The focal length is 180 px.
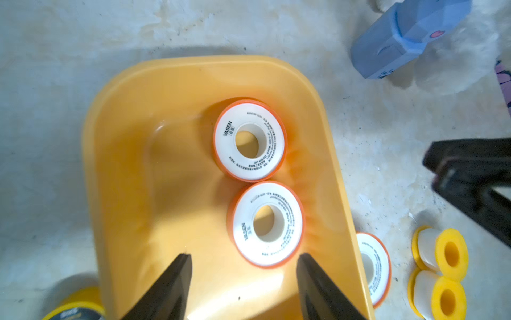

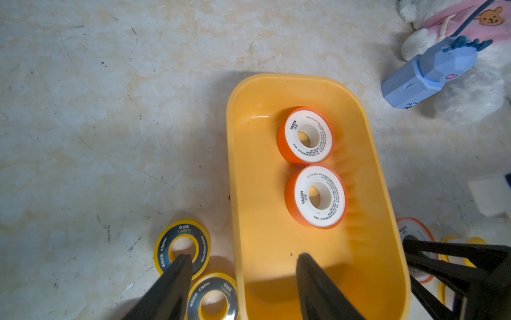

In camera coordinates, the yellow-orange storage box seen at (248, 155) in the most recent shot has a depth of 22.8 cm.
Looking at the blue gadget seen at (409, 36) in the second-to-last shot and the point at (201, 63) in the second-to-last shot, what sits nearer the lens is the point at (201, 63) in the second-to-last shot.
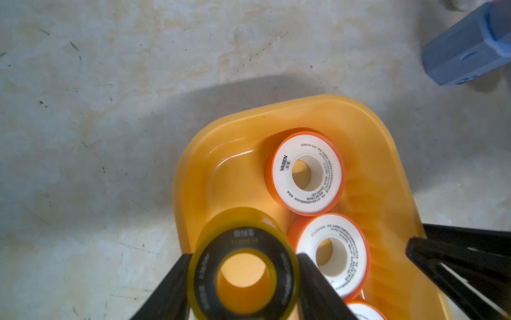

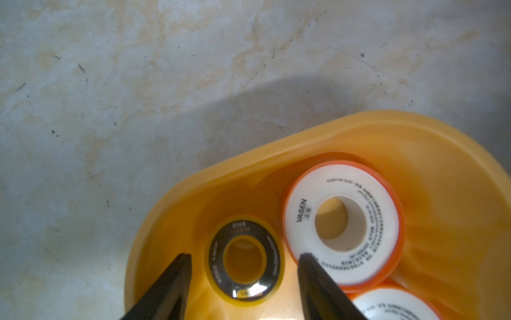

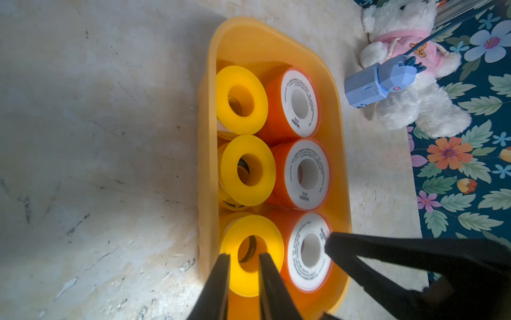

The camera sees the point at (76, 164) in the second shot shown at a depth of 19.2 cm.
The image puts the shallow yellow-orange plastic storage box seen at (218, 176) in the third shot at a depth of 17.6 cm.
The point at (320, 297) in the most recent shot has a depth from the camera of 16.6 cm.
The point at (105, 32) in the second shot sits 23.8 cm from the camera.
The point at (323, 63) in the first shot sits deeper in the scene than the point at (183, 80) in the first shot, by 10.4 cm.
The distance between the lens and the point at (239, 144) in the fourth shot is 14.8 cm.
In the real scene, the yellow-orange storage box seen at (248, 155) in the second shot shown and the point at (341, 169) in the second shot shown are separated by 12.0 cm, point to point.
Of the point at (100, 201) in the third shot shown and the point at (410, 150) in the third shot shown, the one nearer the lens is the point at (100, 201) in the third shot shown.
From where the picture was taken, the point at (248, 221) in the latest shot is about 13.8 cm away.
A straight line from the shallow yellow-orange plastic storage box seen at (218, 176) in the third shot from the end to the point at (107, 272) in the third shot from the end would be 12.5 cm long.
